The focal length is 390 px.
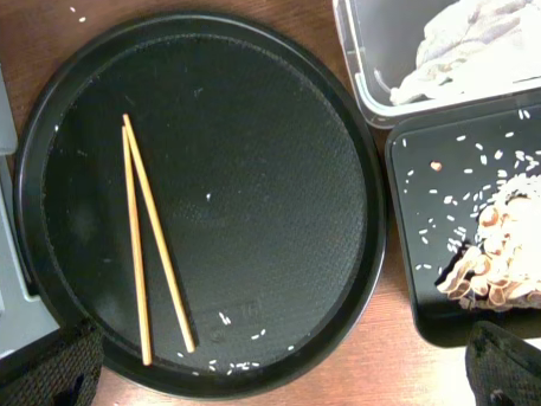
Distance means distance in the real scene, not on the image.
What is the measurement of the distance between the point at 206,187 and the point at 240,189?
3.4 cm

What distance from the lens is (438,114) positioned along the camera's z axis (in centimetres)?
31.7

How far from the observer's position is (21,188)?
0.388 m

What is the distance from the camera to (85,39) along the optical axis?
37.8cm

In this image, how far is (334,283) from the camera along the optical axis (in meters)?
0.353

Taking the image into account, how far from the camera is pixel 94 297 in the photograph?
16.04 inches

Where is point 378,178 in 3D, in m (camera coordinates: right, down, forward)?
(0.092, -0.021, 0.325)

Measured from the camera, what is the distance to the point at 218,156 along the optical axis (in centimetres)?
36.1

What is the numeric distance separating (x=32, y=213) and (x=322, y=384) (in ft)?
1.104

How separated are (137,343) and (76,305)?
77 millimetres

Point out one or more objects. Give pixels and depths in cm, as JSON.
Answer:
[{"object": "tub", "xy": [362, 58], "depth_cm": 32.5}]

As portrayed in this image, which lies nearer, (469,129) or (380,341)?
(469,129)

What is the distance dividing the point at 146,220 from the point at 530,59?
350 mm

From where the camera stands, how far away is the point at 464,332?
1.047 ft

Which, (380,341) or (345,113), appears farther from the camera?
(380,341)

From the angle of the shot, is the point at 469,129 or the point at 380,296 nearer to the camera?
the point at 469,129

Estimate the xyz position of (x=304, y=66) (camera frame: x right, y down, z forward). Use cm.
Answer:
(2.9, -11.5, 32.3)

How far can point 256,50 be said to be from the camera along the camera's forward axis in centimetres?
33.9
